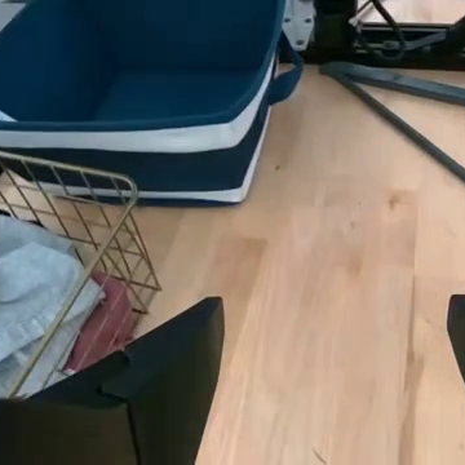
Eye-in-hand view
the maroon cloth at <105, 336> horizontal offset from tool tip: left by 16.3 cm
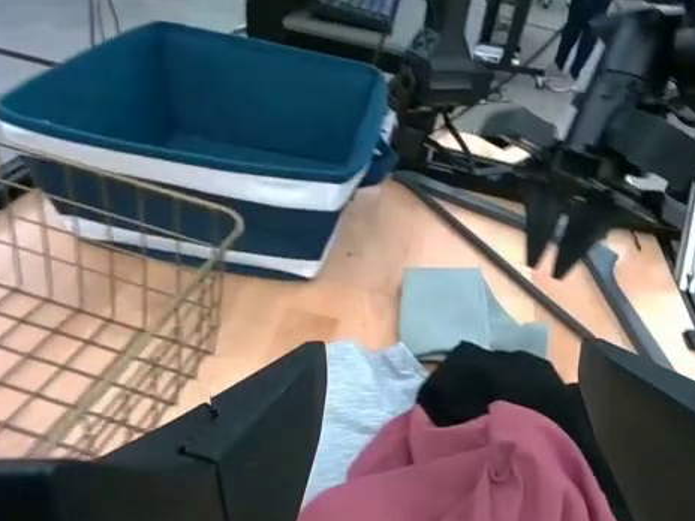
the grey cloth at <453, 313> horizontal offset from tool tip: right by 3.3 cm
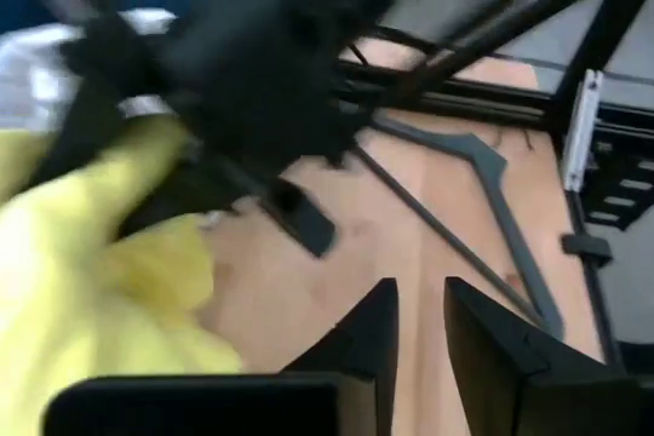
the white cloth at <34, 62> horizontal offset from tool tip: left by 29.7 cm
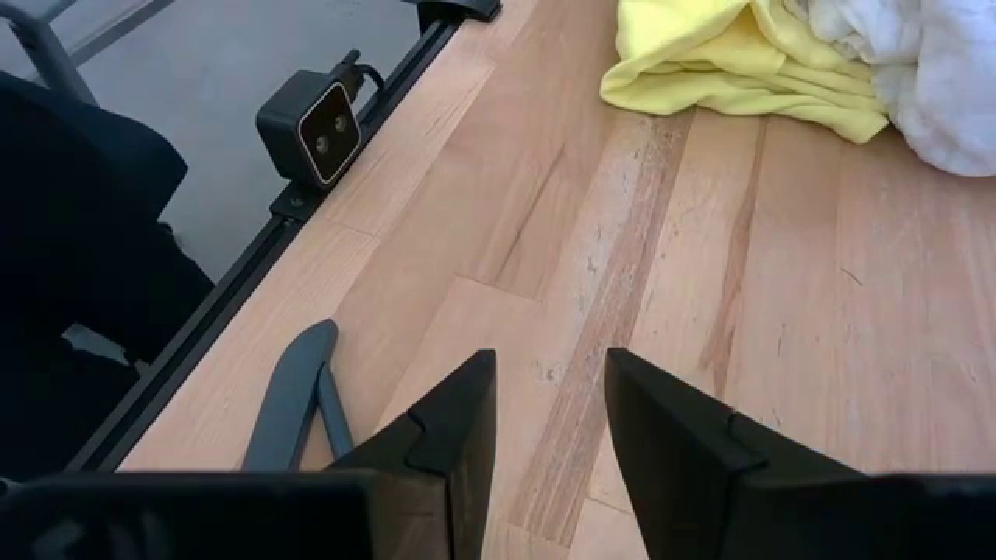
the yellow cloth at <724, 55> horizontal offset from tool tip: right by 13.0 cm
